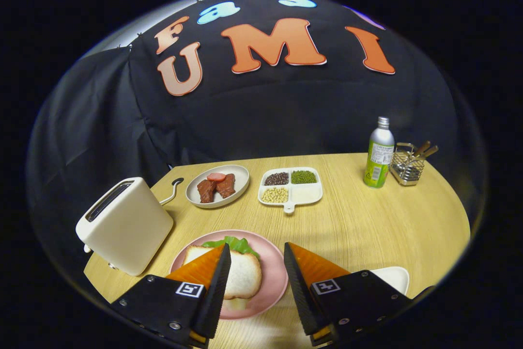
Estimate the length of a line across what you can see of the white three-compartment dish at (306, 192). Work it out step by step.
Physical span ≈ 15.9 cm
Opposite edges: (258, 193), (322, 188)
Apparent span = √((322 - 258)² + (193 - 188)²) = 64 px
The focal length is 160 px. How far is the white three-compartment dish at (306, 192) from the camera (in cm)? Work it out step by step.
Depth = focal length × physical span / apparent span = 160 × 15.9 / 64 = 39.8 cm
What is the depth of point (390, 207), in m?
0.257
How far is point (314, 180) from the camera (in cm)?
39.2
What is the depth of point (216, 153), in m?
0.802
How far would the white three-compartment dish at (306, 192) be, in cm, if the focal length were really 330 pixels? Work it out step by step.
Depth = focal length × physical span / apparent span = 330 × 15.9 / 64 = 82.0 cm
